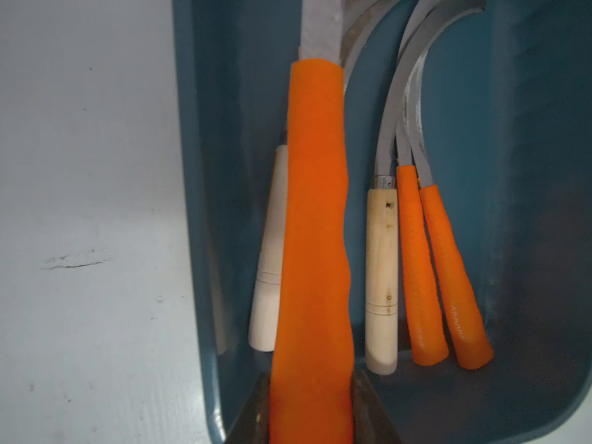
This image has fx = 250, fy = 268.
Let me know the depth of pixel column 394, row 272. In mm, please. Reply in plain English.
From the viewpoint of this photo, pixel column 394, row 272 is 184 millimeters away.
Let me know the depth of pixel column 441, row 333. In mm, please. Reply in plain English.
From the viewpoint of this photo, pixel column 441, row 333 is 200 millimeters away.
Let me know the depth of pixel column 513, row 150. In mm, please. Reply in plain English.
From the viewpoint of this photo, pixel column 513, row 150 is 215 millimeters away.
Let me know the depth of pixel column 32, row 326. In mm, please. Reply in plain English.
From the viewpoint of this photo, pixel column 32, row 326 is 150 millimeters away.
